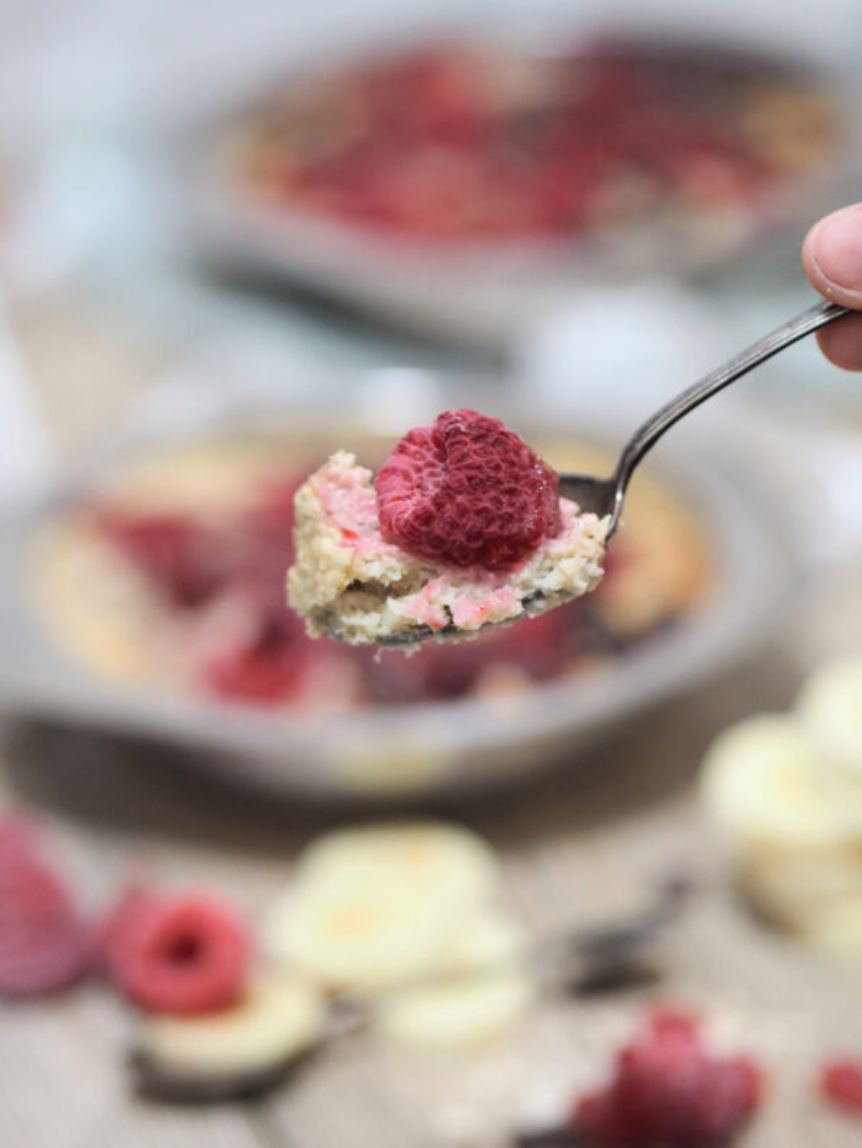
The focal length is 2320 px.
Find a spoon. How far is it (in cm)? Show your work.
Location: (639, 445)
Edge pixels: (378, 644), (826, 301)
Apparent span = √((826 − 378)² + (644 − 301)²) = 564 px
Actual span ≈ 6.4 cm
Distance = focal length × actual span ÷ apparent span = 2320 × 6.4 ÷ 564 = 26.3 cm
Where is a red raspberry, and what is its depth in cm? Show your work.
Location: (670, 1092)
Edge pixels: (572, 1116), (758, 1071)
Apparent span = √((758 − 572)² + (1116 − 1071)²) = 191 px
Actual span ≈ 2.5 cm
Distance = focal length × actual span ÷ apparent span = 2320 × 2.5 ÷ 191 = 30.4 cm
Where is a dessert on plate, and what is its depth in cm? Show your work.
Location: (231, 562)
Edge pixels: (22, 568), (700, 602)
Apparent span = √((700 − 22)² + (602 − 568)²) = 679 px
Actual span ≈ 11.2 cm
Distance = focal length × actual span ÷ apparent span = 2320 × 11.2 ÷ 679 = 38.3 cm
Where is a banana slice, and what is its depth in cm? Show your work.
Location: (380, 902)
Edge pixels: (267, 951), (490, 850)
Apparent span = √((490 − 267)² + (951 − 850)²) = 245 px
Actual span ≈ 3.6 cm
Distance = focal length × actual span ÷ apparent span = 2320 × 3.6 ÷ 245 = 34.1 cm
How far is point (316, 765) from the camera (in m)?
0.349
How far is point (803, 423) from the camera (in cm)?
47.6
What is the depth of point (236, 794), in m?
0.369
